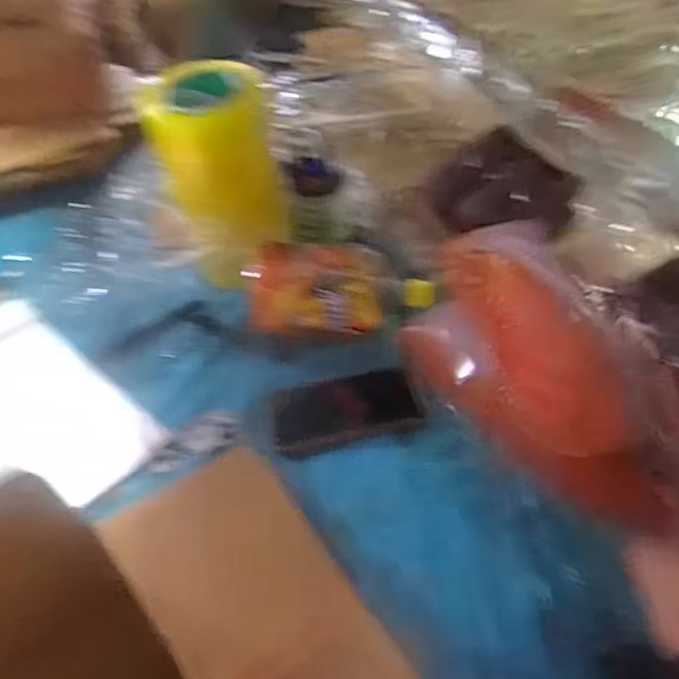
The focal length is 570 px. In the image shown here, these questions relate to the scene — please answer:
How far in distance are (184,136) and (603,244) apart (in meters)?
0.489

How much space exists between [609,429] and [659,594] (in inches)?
6.16

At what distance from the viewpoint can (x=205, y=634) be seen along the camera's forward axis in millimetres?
442

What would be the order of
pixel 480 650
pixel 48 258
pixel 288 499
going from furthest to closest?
pixel 48 258 > pixel 288 499 > pixel 480 650

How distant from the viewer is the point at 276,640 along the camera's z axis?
44.7 cm

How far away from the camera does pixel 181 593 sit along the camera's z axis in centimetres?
45.3

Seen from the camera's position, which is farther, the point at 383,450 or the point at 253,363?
the point at 253,363

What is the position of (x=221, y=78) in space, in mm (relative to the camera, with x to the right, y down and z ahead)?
(-124, -274, 598)

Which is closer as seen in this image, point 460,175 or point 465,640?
point 465,640

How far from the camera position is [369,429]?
0.570 meters

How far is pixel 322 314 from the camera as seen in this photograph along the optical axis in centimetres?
62.2

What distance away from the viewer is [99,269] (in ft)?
2.330

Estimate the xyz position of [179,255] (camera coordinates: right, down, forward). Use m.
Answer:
(-0.215, -0.113, 0.762)

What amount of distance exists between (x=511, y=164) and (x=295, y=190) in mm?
286

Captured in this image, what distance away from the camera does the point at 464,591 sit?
1.572 feet

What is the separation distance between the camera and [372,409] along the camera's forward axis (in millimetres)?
574

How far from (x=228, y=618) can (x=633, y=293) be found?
0.511 meters

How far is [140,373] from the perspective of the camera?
2.022 ft

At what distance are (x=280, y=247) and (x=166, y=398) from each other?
0.657 ft

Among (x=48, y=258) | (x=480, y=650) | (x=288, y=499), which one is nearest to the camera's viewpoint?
(x=480, y=650)

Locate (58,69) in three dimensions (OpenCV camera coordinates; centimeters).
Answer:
(-46.5, -44.7, 94.0)

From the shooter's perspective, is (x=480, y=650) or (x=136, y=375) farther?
(x=136, y=375)

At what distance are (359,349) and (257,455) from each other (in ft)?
0.620
